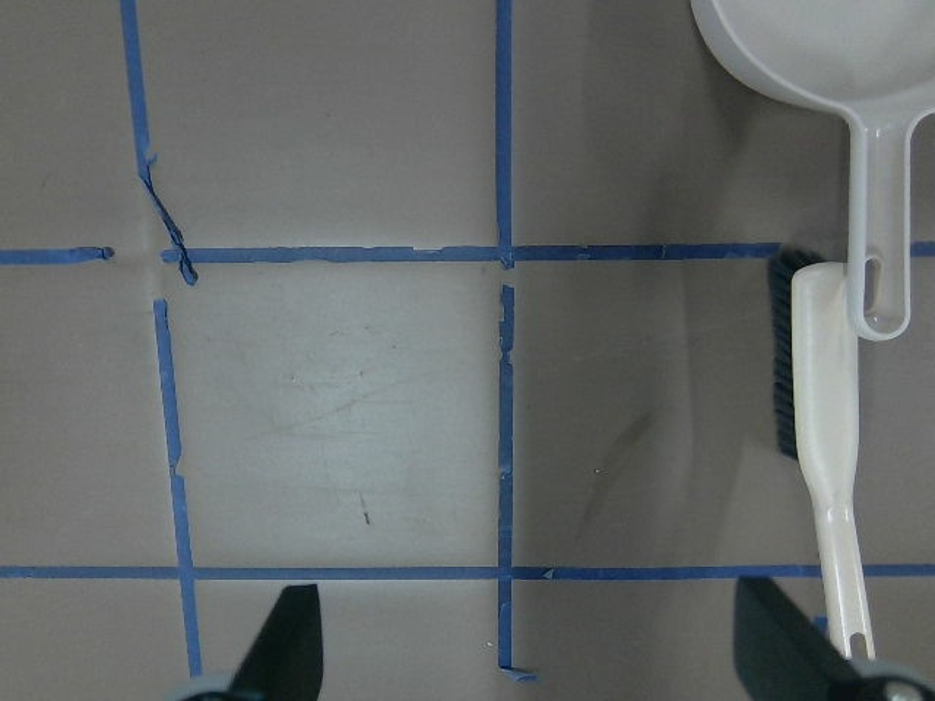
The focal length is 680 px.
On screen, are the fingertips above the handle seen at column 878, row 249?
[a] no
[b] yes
[a]
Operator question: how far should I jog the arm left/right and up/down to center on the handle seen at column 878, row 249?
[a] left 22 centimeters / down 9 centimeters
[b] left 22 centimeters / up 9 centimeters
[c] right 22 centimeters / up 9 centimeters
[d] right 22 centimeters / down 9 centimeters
[c]
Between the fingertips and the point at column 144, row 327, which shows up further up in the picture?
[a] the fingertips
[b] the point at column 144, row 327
[b]
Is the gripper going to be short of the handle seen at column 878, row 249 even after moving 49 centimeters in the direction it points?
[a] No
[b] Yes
[a]
